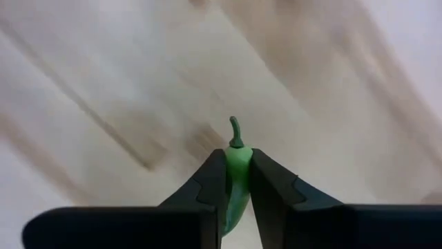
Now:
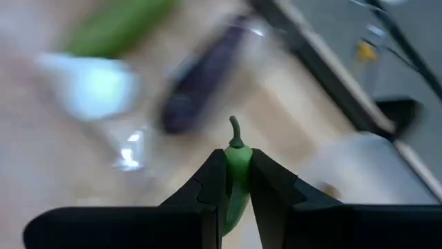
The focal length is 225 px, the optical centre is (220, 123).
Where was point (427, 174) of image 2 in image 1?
out of view
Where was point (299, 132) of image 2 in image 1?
out of view
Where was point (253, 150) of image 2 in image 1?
on the gripper
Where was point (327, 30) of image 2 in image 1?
out of view
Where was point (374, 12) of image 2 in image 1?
out of view
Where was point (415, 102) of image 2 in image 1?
out of view
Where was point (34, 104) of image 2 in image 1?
out of view
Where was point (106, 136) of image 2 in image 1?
out of view
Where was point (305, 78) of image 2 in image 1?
out of view
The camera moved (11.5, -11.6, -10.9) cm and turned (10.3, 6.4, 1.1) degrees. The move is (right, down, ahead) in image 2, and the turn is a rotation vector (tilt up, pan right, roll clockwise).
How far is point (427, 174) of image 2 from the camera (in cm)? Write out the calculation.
In image 1: out of view, so can't triangulate
Depth ≈ 29.5 cm
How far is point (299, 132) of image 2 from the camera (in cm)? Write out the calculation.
In image 1: out of view, so can't triangulate
Depth ≈ 27.0 cm
